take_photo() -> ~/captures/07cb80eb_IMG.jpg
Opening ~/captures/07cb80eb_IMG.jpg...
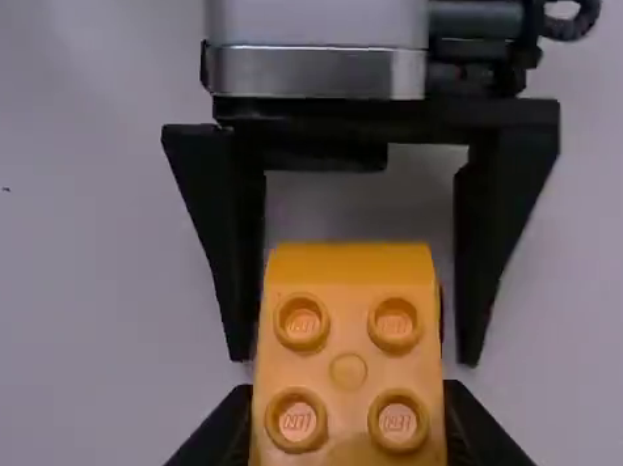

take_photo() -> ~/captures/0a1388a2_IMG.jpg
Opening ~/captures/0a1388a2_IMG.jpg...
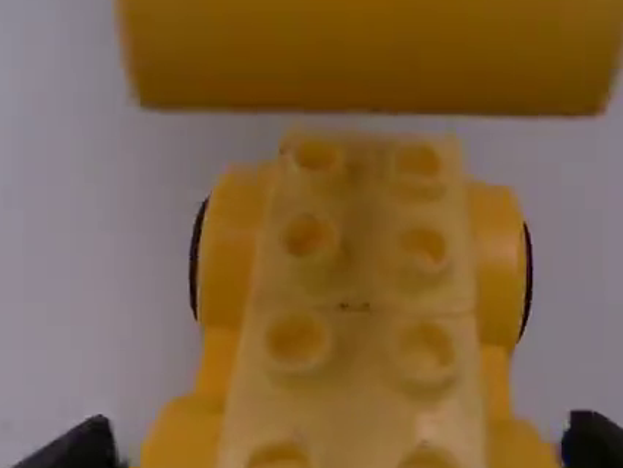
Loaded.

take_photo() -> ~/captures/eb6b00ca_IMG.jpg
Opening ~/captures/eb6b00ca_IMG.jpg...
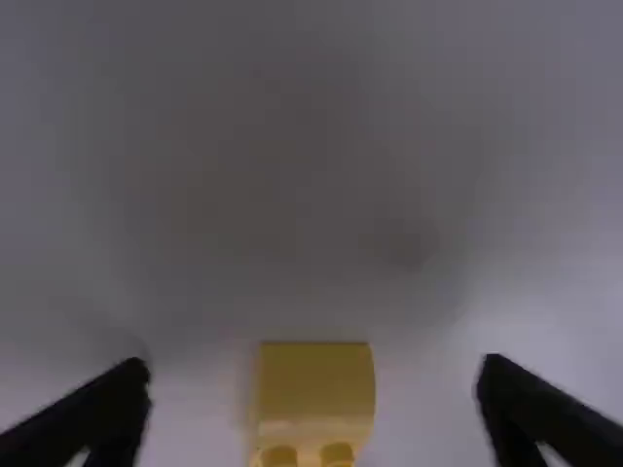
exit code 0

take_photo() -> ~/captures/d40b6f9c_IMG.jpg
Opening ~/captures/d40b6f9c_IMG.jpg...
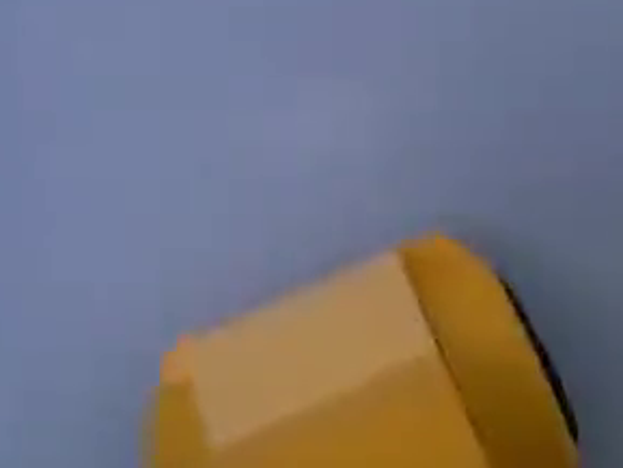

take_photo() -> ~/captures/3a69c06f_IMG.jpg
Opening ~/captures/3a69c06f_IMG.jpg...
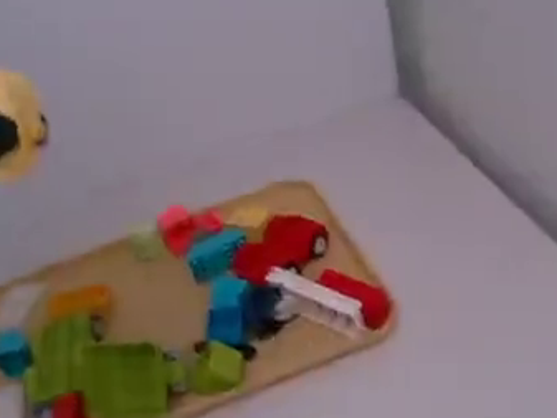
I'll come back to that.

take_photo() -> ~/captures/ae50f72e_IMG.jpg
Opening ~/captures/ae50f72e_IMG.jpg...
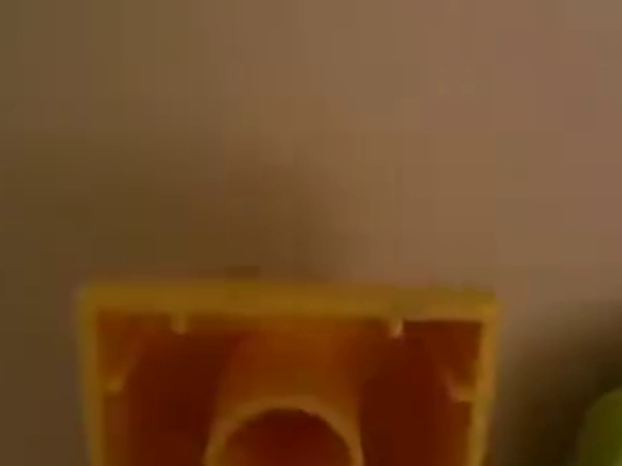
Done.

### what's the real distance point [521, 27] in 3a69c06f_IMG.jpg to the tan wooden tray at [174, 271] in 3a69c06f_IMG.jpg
In the real scene, point [521, 27] in 3a69c06f_IMG.jpg and the tan wooden tray at [174, 271] in 3a69c06f_IMG.jpg are separated by 41.3 cm, point to point.

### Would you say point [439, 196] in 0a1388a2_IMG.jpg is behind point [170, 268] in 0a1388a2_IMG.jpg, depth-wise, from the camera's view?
No.

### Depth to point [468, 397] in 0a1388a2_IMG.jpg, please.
Point [468, 397] in 0a1388a2_IMG.jpg appears at a camera distance of 6.9 cm.

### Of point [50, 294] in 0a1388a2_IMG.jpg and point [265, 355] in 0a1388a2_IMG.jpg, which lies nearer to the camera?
Between point [50, 294] in 0a1388a2_IMG.jpg and point [265, 355] in 0a1388a2_IMG.jpg, the one that comes first in depth is point [265, 355] in 0a1388a2_IMG.jpg.

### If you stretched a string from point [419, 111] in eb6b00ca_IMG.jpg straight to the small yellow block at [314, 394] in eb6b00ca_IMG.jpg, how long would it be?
From point [419, 111] in eb6b00ca_IMG.jpg to the small yellow block at [314, 394] in eb6b00ca_IMG.jpg it is 7.4 cm.

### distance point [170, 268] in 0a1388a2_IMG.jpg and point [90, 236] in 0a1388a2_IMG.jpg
Between point [170, 268] in 0a1388a2_IMG.jpg and point [90, 236] in 0a1388a2_IMG.jpg, the distance is 2.3 cm.

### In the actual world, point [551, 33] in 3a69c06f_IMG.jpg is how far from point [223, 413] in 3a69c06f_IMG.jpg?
The segment joining point [551, 33] in 3a69c06f_IMG.jpg and point [223, 413] in 3a69c06f_IMG.jpg has a length of 42.2 cm.

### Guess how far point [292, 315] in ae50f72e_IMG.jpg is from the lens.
The distance from the camera to point [292, 315] in ae50f72e_IMG.jpg is 7.0 cm.

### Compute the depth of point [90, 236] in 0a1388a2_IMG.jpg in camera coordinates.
The z-distance from the camera to point [90, 236] in 0a1388a2_IMG.jpg is 14.0 cm.

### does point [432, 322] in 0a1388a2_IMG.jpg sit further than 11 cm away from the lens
No.

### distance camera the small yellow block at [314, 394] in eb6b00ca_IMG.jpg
From where the picture was taken, the small yellow block at [314, 394] in eb6b00ca_IMG.jpg is about 10.0 cm away.

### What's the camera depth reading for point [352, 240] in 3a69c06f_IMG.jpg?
The estimated depth of point [352, 240] in 3a69c06f_IMG.jpg from the camera is 64.2 cm.

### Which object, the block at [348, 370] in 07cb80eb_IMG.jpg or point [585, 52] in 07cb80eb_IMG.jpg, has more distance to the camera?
Between the block at [348, 370] in 07cb80eb_IMG.jpg and point [585, 52] in 07cb80eb_IMG.jpg, the object deeper in the scene is point [585, 52] in 07cb80eb_IMG.jpg.

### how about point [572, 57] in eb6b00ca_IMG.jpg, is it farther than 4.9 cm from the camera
Yes.

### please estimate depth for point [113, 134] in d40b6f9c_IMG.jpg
Seen from the camera, point [113, 134] in d40b6f9c_IMG.jpg lies at a depth of 16.4 cm.

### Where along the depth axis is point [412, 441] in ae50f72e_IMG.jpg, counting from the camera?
Point [412, 441] in ae50f72e_IMG.jpg sits 7.6 cm from the camera.

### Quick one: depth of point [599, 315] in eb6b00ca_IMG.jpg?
The depth of point [599, 315] in eb6b00ca_IMG.jpg is 12.4 cm.

